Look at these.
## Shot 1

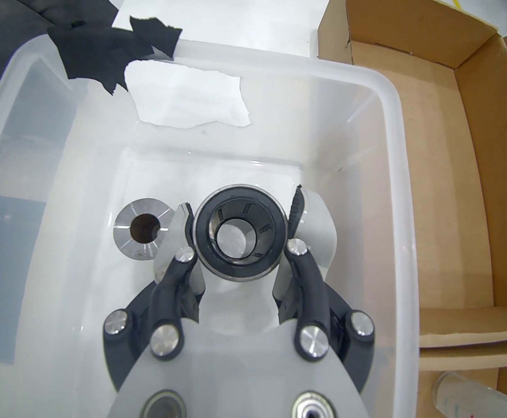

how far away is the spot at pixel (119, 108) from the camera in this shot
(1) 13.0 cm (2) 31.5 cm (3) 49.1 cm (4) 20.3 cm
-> 1
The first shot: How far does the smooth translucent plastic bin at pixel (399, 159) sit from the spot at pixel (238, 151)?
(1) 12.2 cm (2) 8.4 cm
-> 1
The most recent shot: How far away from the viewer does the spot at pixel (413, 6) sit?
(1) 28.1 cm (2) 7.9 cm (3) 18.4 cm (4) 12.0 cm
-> 3
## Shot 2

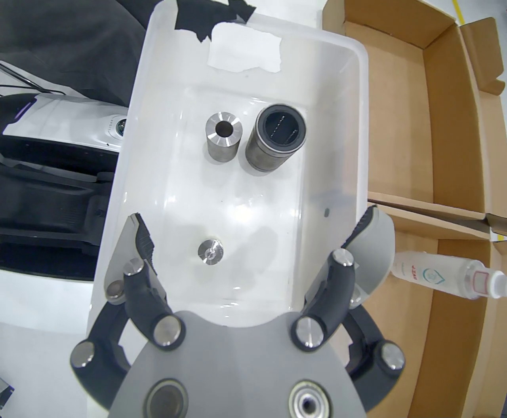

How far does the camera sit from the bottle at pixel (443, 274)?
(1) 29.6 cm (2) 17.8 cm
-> 2
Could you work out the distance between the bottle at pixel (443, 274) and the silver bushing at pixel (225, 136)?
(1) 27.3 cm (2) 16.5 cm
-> 1
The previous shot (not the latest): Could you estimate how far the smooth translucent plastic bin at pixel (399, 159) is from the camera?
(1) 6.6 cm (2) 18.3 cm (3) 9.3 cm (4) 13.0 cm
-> 3
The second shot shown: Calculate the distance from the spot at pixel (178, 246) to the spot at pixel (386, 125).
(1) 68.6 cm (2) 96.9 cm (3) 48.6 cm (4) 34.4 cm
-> 4
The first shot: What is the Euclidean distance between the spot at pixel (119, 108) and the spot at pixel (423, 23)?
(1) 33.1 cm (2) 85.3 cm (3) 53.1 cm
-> 1
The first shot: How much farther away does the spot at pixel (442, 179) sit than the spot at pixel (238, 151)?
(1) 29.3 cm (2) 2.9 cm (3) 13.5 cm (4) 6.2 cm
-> 2
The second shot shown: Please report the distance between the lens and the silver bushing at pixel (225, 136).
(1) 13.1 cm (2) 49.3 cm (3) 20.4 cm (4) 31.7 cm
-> 3
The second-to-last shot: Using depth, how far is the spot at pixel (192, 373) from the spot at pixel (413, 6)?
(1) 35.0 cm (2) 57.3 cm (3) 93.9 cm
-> 1
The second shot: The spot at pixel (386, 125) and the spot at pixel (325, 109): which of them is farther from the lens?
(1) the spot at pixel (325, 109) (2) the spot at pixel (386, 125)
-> 2
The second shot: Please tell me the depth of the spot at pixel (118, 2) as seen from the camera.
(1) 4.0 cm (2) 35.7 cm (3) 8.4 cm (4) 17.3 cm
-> 2
